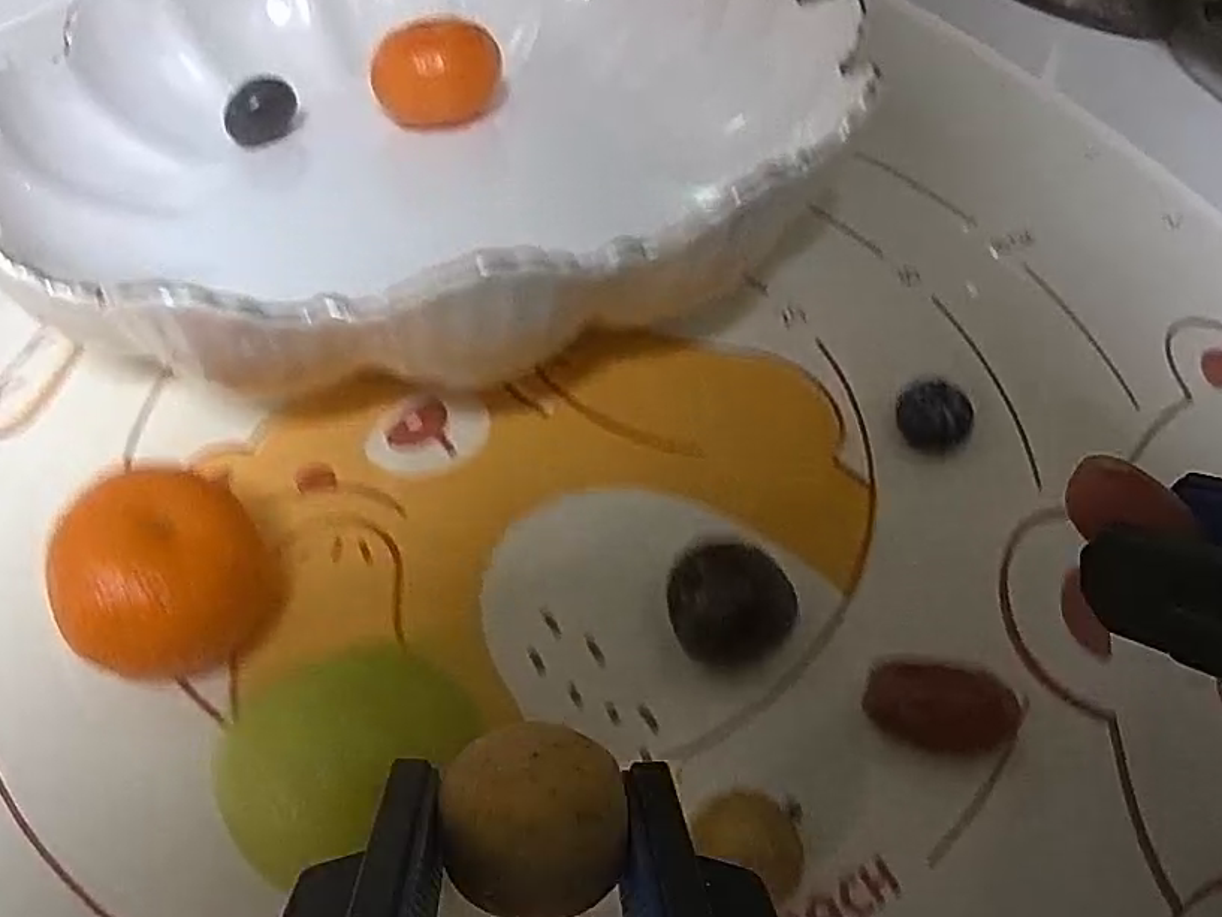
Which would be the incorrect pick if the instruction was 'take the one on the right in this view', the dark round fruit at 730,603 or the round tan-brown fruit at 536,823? the round tan-brown fruit
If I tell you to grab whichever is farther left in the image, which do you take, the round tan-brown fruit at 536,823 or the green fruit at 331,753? the green fruit
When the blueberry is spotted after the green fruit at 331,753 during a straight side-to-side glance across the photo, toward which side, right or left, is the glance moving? right
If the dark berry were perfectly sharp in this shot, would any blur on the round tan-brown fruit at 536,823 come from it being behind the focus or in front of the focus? in front of the focus
